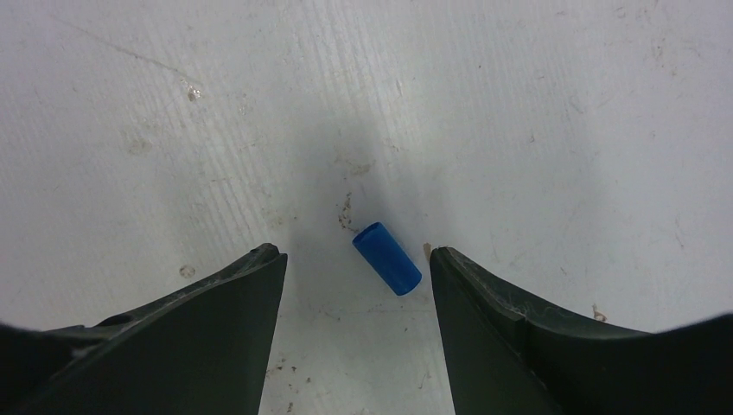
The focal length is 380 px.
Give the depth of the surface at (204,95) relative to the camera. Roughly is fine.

16 centimeters from the camera.

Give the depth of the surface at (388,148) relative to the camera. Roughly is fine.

16 centimeters from the camera.

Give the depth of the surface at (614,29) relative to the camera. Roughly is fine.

16 centimeters from the camera.

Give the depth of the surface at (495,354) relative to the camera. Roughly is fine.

8 centimeters from the camera.

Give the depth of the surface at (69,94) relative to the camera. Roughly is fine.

15 centimeters from the camera.

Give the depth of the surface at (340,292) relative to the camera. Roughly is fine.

17 centimeters from the camera.

